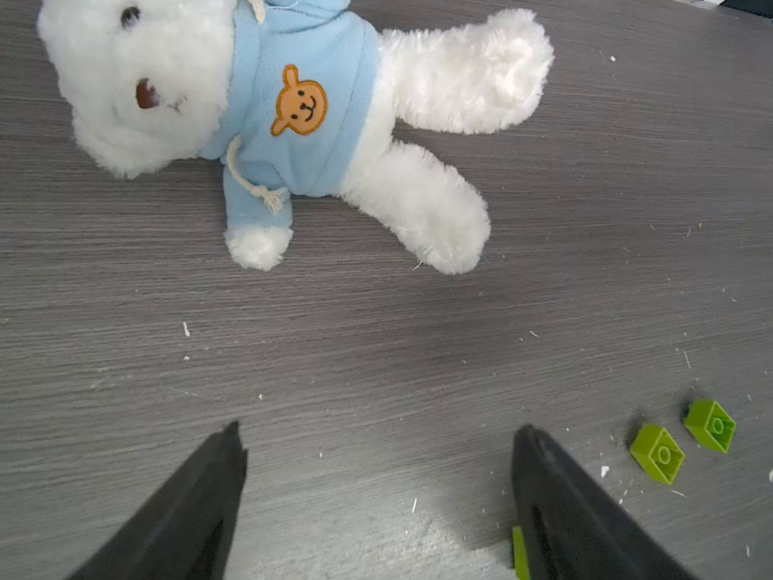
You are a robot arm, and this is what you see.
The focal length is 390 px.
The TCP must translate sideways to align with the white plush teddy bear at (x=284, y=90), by 5.1 cm left.
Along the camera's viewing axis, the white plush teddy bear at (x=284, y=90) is 23.4 cm out.
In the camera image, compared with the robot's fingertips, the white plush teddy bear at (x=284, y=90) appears higher.
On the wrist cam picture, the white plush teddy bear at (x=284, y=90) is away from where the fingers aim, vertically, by 5.4 cm up.
